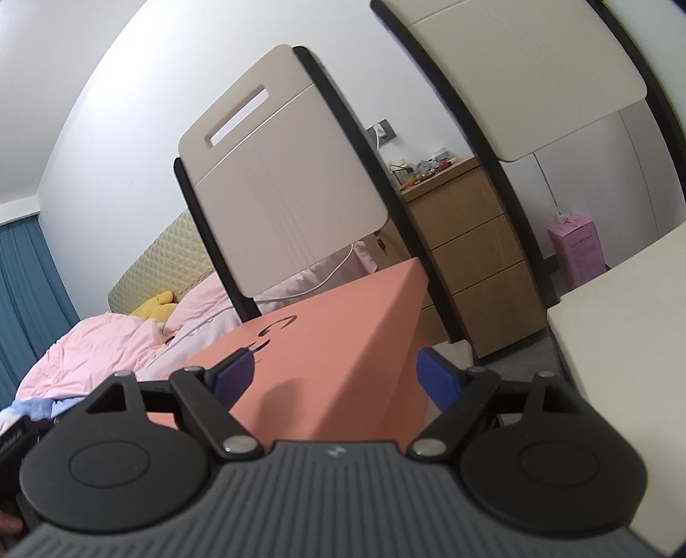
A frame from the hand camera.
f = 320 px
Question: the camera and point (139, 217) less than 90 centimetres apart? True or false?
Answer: False

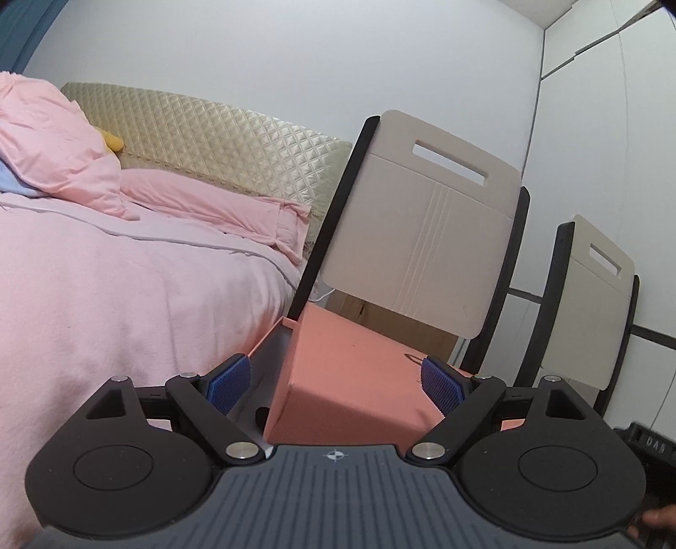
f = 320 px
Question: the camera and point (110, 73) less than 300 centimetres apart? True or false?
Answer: True

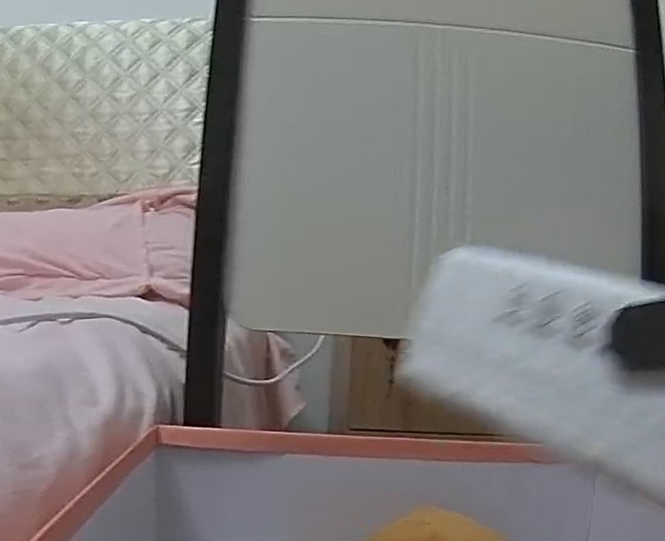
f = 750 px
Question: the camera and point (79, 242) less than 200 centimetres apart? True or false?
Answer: True

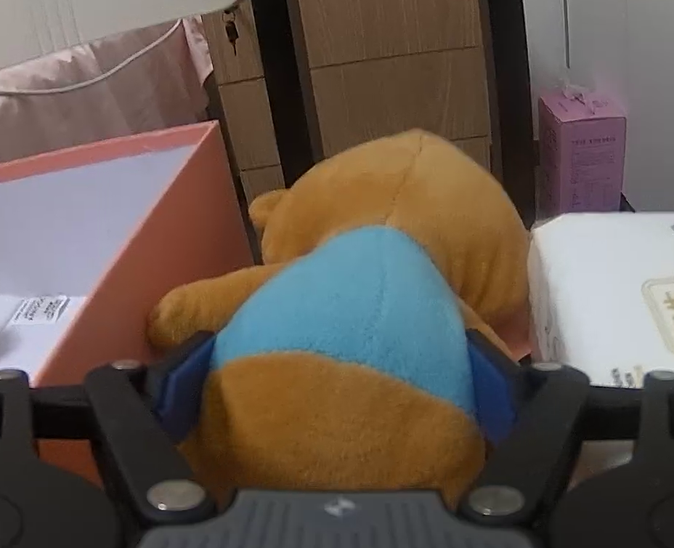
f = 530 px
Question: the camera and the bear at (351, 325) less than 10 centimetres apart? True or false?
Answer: False

